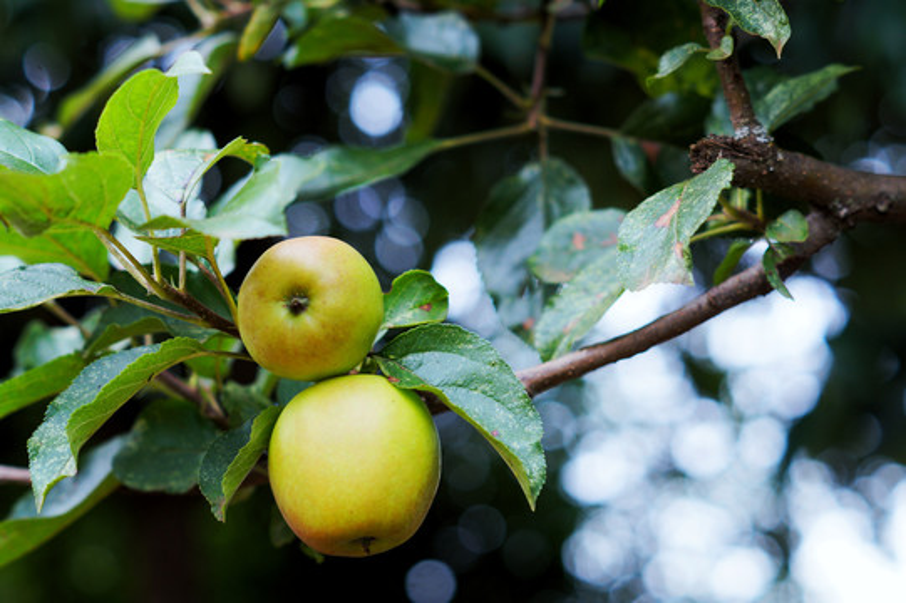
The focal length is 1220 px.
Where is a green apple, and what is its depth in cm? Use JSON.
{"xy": [354, 464], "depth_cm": 45.0}
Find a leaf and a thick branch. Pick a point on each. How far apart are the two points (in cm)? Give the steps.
Leaf: at (473, 392), depth ≈ 47.2 cm
Thick branch: at (677, 319), depth ≈ 51.0 cm
Offset in the image plane ≈ 9.1 cm
Depth offset = 51.0 - 47.2 = 3.8 cm
Straight-line distance = sqrt(offset in the image plane^2 + depth offset^2) = sqrt(9.1^2 + 3.8^2) = 9.9 cm
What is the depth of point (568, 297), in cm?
56.6
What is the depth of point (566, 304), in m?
0.562
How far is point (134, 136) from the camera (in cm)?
46.0
